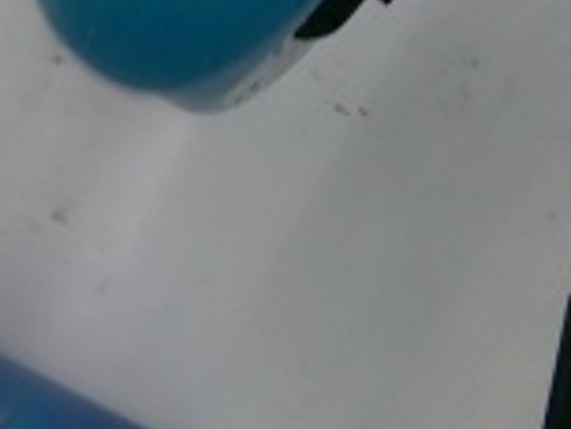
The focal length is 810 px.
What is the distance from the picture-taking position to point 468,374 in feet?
1.371

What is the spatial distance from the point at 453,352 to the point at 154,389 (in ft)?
0.478

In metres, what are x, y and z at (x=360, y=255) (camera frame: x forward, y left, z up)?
(0.408, -0.034, -0.020)

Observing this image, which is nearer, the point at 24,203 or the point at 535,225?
the point at 24,203

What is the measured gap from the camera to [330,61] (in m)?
0.399

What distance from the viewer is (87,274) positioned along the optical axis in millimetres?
396

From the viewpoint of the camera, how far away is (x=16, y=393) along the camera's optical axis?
0.356m

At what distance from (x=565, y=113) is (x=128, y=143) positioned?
200mm

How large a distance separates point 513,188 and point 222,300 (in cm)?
14.4

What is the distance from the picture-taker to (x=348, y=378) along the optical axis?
41.3 centimetres

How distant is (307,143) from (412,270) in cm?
7.9

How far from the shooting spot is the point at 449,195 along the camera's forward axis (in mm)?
410

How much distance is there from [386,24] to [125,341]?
0.195 meters

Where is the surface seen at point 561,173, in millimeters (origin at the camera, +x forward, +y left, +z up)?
(414, -122, 18)

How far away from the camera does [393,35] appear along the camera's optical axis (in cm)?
40.1

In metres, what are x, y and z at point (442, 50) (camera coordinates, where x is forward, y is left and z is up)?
(0.403, -0.068, 0.075)

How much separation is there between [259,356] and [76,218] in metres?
0.114

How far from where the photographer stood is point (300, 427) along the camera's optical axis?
16.23 inches

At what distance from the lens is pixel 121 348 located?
0.400 m
